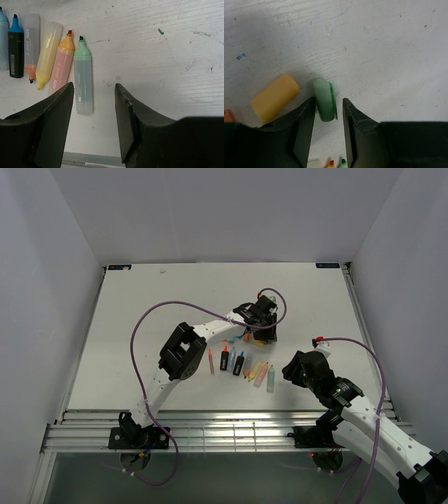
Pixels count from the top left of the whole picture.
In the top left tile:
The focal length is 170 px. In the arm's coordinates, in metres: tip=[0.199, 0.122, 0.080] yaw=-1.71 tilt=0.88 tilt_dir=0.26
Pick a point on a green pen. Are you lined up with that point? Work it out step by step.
Green pen: pixel (83, 76)
Spot straight below the gripper: (119, 77)
Gap right in the image ≈ -0.047 m
Gap up in the image ≈ -0.002 m
Image right, in the arm's axes = (cos(yaw), sin(yaw)) = (cos(-1.71), sin(-1.71)) = (-0.139, -0.990)
Image up, in the arm's axes = (-sin(yaw), cos(yaw)) = (0.990, -0.139)
Move = gap right · image right + gap up · image up = -0.047 · (-0.139, -0.990) + (-0.002) · (0.990, -0.139) = (0.005, 0.047) m
Goal = tip + move = (0.199, 0.122) + (0.005, 0.047) = (0.204, 0.169) m
Distance to move = √(0.005² + 0.047²) = 0.047 m
Lined up (within 0.02 m)? 0.047 ≥ 0.02, so no
